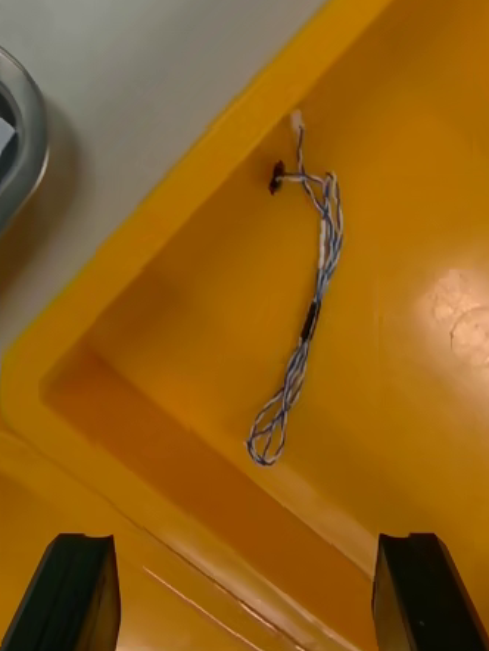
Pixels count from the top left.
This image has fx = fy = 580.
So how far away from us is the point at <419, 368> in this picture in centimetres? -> around 29.9 centimeters
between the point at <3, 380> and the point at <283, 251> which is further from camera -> the point at <283, 251>
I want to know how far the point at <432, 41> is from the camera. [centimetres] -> around 25.6 centimeters
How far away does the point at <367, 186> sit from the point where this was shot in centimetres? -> around 27.1 centimeters
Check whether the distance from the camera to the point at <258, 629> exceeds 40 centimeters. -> nope
